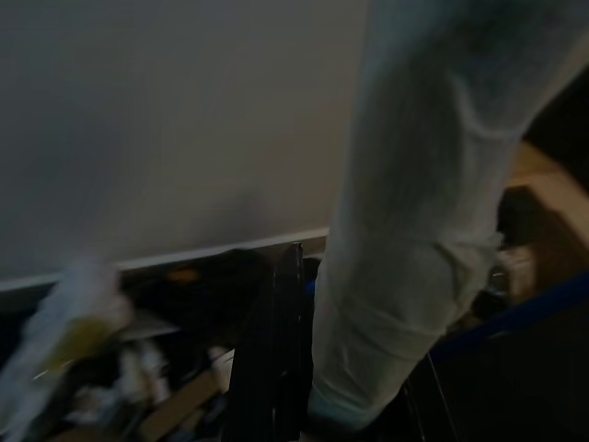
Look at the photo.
What is the distance between the camera and the spot at pixel [188, 285]?
(A) 638 millimeters (B) 1198 millimeters (C) 340 millimeters (D) 2250 millimeters
(A)
camera to the spot at pixel [13, 375] distance pls
(A) 491 millimeters (B) 992 millimeters
(A)
In three-dimensional space, how far apart are the spot at pixel [122, 419] and the spot at pixel [464, 98]?
(A) 649 millimeters (B) 1064 millimeters
(A)
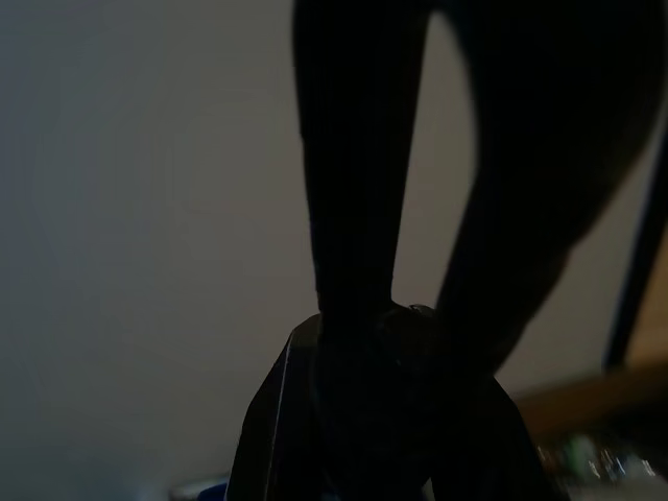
What is the distance between the camera and the spot at pixel [258, 184]?
(A) 364 millimeters (B) 775 millimeters (C) 171 millimeters
(A)
camera to the spot at pixel [586, 184] distance pls
(A) 158 millimeters (B) 96 millimeters
(B)
In three-dimensional space, how far apart are the spot at pixel [604, 150] and the spot at pixel [258, 184]?
(A) 1340 millimeters (B) 621 millimeters (C) 288 millimeters (D) 133 millimeters
(C)
